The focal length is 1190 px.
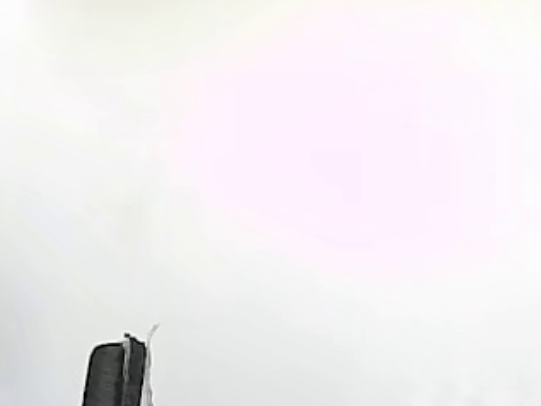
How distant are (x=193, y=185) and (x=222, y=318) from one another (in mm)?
38

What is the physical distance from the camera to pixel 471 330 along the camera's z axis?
293mm

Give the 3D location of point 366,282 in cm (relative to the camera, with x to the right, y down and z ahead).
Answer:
(2.4, 2.0, 29.9)

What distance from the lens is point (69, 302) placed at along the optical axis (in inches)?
11.69

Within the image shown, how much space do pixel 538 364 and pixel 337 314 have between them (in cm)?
5.3

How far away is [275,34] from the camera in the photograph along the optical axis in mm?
331

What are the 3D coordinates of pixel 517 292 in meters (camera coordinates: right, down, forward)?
(0.063, 0.023, 0.297)

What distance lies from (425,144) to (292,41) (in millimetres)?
48

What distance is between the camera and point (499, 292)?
29.7cm

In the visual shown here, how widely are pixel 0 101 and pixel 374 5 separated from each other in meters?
0.110

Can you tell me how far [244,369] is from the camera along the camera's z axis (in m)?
0.289

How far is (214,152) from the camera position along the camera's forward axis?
1.033 feet

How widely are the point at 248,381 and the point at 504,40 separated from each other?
12.3cm

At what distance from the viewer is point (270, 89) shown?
0.323m

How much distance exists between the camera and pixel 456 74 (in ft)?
1.065

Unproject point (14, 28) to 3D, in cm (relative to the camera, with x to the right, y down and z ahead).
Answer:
(-7.4, -5.1, 33.3)

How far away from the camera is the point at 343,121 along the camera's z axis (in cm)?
31.8

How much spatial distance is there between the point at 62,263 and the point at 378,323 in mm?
82
